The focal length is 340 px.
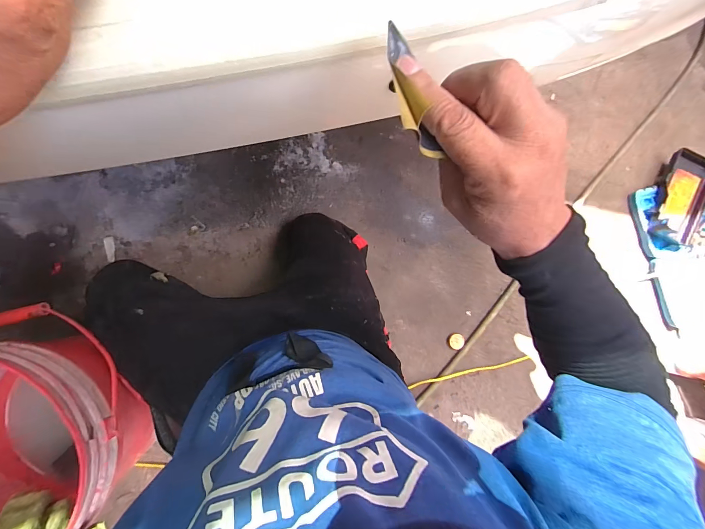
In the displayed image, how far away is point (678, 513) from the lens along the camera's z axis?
0.201 meters

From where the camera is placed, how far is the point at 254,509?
0.664 ft

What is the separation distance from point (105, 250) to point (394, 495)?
84.3 cm

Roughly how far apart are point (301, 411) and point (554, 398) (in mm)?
219

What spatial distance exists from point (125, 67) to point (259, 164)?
2.152 ft

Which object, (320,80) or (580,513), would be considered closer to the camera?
(580,513)

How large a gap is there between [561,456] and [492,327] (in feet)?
2.273

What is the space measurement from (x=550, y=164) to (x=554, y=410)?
21.1 centimetres

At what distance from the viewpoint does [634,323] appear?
0.278 m

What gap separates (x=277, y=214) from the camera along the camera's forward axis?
0.828 m

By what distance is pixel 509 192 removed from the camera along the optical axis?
183mm

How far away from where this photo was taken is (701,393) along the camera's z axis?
3.341 feet

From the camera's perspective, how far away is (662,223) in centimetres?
94.0

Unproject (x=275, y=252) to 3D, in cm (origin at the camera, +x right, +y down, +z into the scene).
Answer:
(-18.6, -2.8, 81.2)

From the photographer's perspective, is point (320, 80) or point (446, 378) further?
point (446, 378)

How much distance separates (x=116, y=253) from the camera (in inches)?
30.63

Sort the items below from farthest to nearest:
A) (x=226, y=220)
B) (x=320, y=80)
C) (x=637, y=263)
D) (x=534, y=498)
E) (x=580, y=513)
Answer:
(x=637, y=263) → (x=226, y=220) → (x=320, y=80) → (x=534, y=498) → (x=580, y=513)

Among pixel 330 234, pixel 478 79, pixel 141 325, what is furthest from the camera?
pixel 330 234

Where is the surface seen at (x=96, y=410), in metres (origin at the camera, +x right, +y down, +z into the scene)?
(-0.355, 0.203, 0.466)

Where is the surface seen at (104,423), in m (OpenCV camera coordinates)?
(-0.345, 0.222, 0.468)

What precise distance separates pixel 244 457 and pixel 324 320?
1.123ft

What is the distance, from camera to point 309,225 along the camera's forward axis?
0.739 m

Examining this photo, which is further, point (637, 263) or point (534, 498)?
point (637, 263)
